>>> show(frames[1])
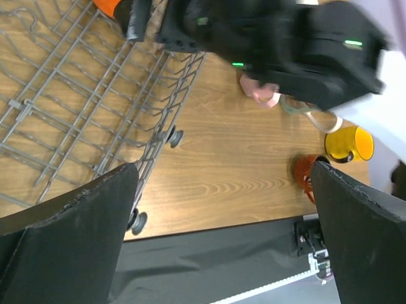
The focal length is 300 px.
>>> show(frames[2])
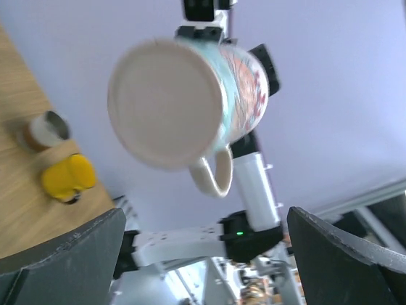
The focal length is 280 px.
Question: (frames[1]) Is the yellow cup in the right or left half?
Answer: right

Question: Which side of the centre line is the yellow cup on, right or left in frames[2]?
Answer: left

